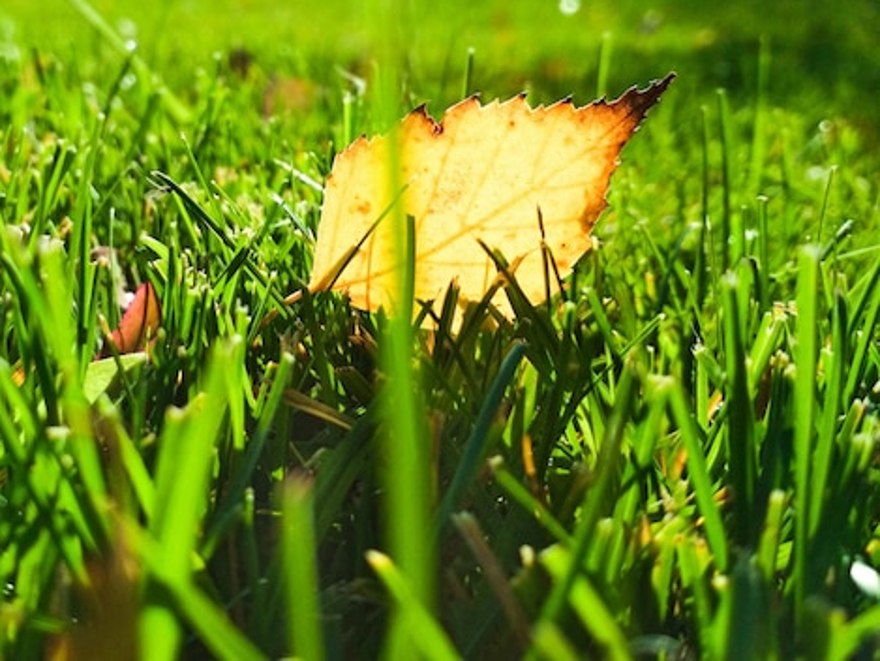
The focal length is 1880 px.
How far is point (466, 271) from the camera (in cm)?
25.3
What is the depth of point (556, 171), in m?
0.25
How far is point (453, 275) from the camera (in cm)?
25.2
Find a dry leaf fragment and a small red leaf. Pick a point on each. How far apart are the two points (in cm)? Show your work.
Dry leaf fragment: pixel (475, 198), depth: about 24.8 cm
Small red leaf: pixel (136, 323), depth: about 26.2 cm
Offset in the image plane: about 4.9 cm
Depth offset = 26.2 - 24.8 = 1.4 cm
Straight-line distance = sqrt(offset in the image plane^2 + depth offset^2) = sqrt(4.9^2 + 1.4^2) = 5.1 cm
